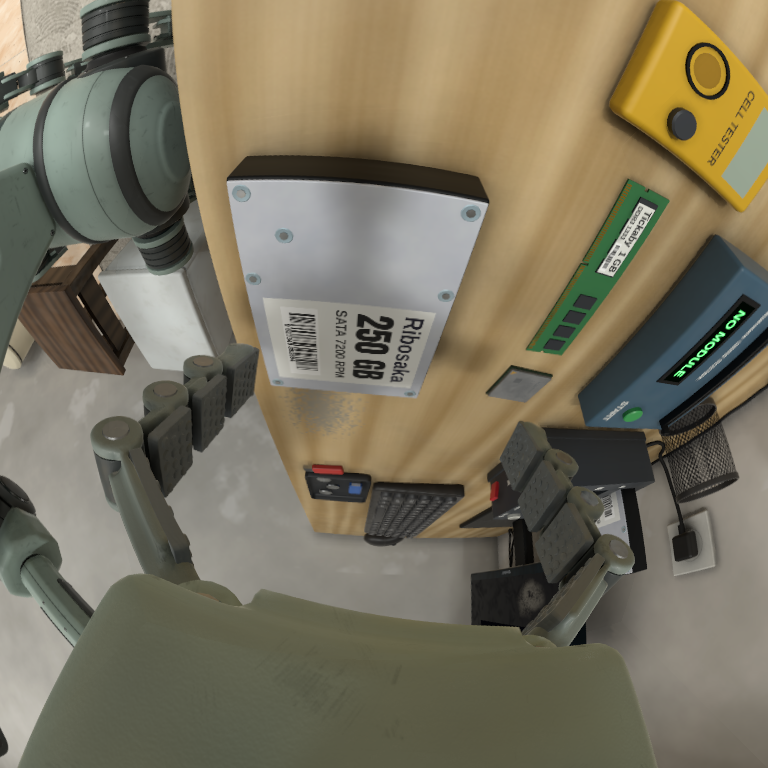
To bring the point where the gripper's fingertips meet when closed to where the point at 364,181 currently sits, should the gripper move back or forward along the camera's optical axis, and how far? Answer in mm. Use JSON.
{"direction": "back", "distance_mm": 37}

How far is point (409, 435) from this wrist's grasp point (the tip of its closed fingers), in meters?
0.207

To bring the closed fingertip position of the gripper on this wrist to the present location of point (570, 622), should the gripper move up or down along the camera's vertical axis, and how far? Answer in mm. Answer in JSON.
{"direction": "down", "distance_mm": 44}

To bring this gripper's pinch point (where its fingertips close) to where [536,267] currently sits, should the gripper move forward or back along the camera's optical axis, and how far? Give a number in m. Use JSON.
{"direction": "forward", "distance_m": 0.020}

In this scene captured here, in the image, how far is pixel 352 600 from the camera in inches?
34.58

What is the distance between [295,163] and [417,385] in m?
0.149

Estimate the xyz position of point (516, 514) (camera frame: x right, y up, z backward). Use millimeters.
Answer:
(160, -158, -384)

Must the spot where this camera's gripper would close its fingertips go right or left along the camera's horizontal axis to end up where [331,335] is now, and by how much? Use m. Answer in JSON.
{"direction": "left", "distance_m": 0.029}

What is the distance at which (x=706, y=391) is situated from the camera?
0.633 ft

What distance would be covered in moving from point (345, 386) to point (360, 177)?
0.138 metres

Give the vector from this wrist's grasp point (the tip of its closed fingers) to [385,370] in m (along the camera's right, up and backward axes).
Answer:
(0.000, 0.018, -0.061)

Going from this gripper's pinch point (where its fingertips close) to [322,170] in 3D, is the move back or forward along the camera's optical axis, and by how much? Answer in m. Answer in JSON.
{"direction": "back", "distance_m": 0.035}

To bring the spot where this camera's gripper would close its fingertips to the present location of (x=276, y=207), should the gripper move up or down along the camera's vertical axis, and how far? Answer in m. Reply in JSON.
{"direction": "up", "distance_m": 0.078}

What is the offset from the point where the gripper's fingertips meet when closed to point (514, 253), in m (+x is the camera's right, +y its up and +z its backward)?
(0.066, 0.077, -0.014)

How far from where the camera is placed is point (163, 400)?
88 millimetres

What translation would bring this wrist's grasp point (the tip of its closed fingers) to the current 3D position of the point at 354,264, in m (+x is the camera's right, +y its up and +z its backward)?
(-0.014, 0.061, 0.005)

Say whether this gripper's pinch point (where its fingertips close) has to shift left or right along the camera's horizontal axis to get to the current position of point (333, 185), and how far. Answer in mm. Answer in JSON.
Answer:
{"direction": "left", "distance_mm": 20}

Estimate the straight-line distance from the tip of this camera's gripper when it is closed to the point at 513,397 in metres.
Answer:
0.163

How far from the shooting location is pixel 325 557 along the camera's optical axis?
93.9cm

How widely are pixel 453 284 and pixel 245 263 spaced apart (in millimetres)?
94
